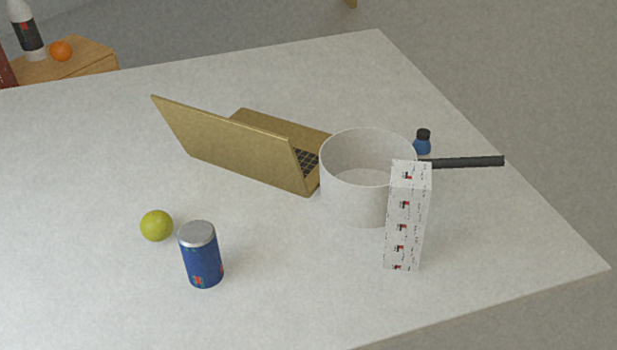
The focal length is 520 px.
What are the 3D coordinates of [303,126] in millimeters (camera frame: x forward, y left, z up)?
(1334, 13, 124)

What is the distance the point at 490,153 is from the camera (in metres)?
1.246

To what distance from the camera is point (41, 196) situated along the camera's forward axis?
3.842ft

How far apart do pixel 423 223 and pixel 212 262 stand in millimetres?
376

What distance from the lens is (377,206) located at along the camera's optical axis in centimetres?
102.6

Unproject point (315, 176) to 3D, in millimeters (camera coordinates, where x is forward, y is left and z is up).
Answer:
(1180, -16, -3)

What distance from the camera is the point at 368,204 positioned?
102.0 cm

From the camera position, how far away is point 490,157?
39.76 inches

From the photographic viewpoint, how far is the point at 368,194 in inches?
39.49

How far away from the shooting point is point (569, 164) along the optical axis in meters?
2.195

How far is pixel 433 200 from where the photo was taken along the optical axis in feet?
3.697

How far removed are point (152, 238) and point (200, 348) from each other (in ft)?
0.855

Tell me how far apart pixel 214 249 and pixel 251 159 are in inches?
10.27

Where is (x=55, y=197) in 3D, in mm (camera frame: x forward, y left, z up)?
(1167, 561, -50)

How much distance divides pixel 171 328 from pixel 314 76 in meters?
0.892

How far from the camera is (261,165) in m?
1.113

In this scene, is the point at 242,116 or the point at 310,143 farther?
the point at 242,116

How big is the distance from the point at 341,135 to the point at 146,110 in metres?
0.594

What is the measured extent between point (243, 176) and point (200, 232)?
32.0 cm
